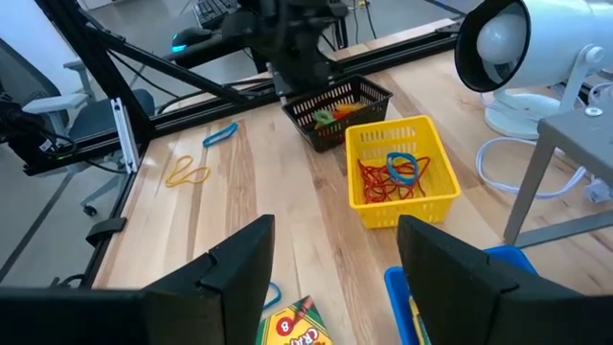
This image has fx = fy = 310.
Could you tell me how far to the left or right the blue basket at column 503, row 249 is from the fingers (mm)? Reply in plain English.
For the fingers to line up with the blue basket, the hand should shift 154 millimeters to the right.
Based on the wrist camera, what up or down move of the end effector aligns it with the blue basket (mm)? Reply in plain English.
For the arm to point straight at the blue basket, its up/down shift in the gripper's own frame is 95 millimeters down.
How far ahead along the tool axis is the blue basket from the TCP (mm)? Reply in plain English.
The forward distance from the fingertips along the approach axis to the blue basket is 125 millimeters.
